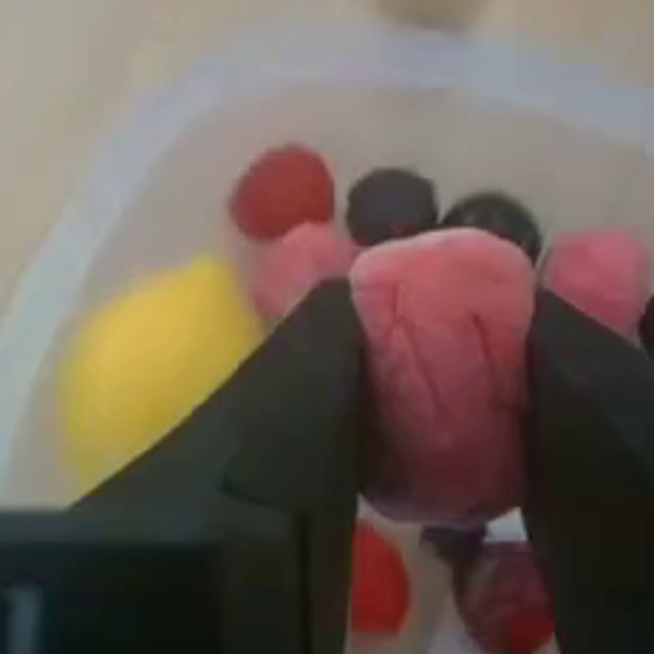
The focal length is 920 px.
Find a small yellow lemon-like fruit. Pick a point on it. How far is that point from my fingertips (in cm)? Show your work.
Where the fingertips would meet: pixel (416, 347), depth ~ 10.9 cm
Small yellow lemon-like fruit: pixel (168, 341), depth ~ 18.9 cm
Ahead = object depth - fingertip depth = 18.9 - 10.9 = 8.0 cm
Right of the fingertips ~ -4.3 cm
Down from the fingertips ~ 1.2 cm
Straight-line distance = sqrt(ahead**2 + right**2 + down**2) = sqrt(8.0**2 + (-4.3)**2 + 1.2**2) = 9.2 cm
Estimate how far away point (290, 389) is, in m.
0.076
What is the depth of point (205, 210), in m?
0.229
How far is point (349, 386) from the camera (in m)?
0.080
